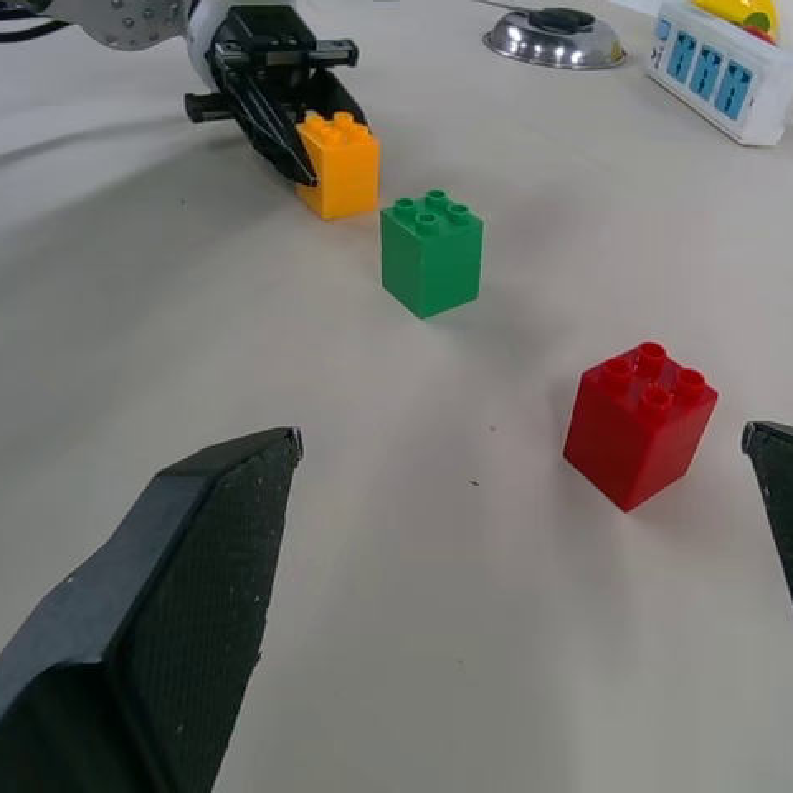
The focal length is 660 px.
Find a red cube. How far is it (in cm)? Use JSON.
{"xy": [638, 423], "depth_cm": 19.4}
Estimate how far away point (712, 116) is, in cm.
50.0
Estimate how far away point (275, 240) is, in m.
0.318
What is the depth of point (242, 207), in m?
0.339
